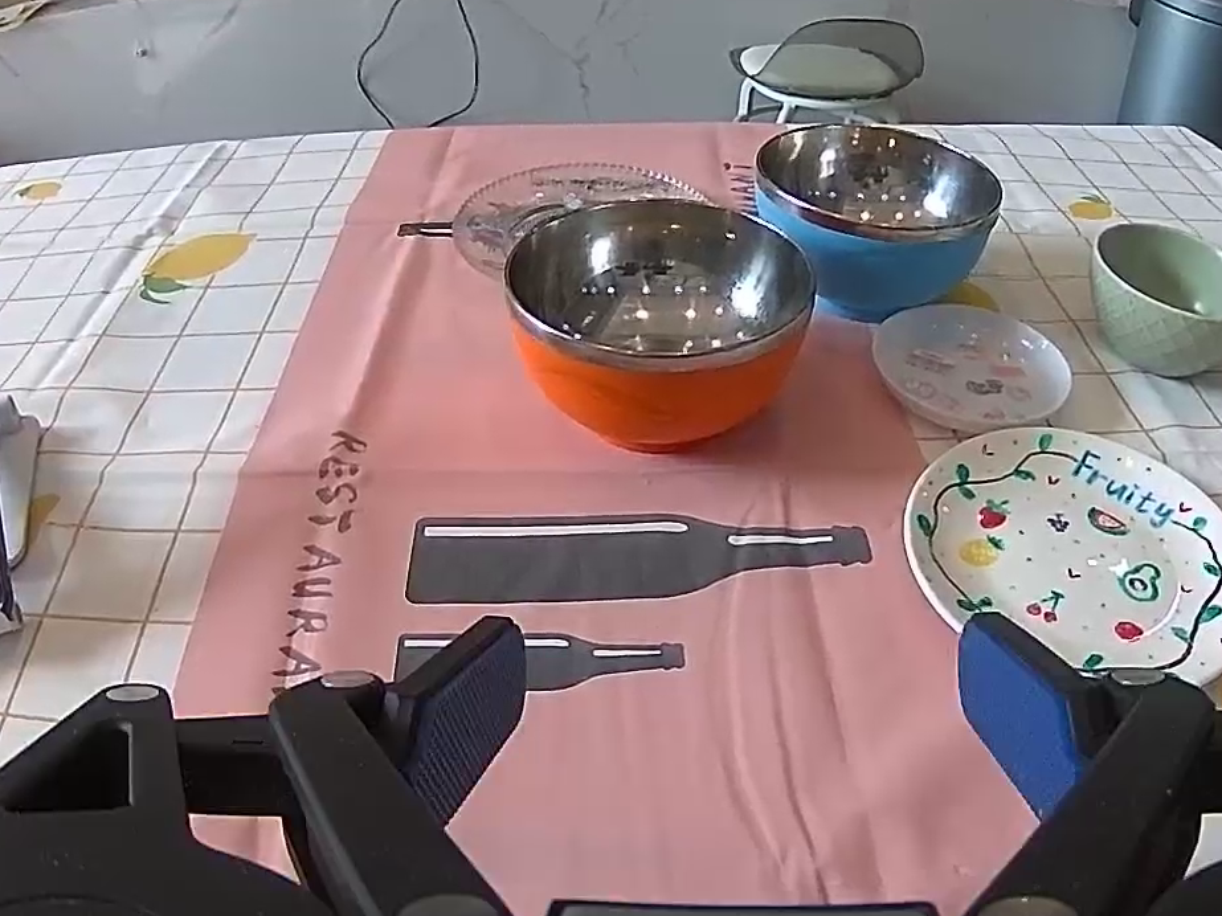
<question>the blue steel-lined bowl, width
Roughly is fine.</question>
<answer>11cm</answer>
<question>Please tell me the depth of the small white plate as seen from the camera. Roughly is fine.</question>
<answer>46cm</answer>
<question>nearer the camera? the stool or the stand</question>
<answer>The stand</answer>
